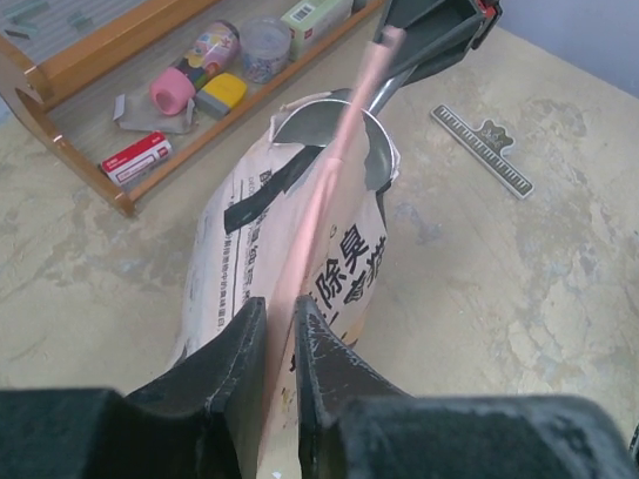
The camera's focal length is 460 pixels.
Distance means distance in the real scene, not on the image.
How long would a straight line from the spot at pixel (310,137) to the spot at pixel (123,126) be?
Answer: 29.4 cm
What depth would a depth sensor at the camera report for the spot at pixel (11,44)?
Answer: 32.7 cm
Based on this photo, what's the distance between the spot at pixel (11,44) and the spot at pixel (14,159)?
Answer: 19.3 cm
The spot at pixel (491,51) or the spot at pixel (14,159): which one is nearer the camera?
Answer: The spot at pixel (14,159)
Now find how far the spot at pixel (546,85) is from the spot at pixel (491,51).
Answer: 8.6 cm
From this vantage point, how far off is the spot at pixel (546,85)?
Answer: 59.9 cm
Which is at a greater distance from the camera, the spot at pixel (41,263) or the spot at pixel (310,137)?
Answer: The spot at pixel (41,263)
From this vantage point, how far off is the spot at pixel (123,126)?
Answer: 49.3 cm
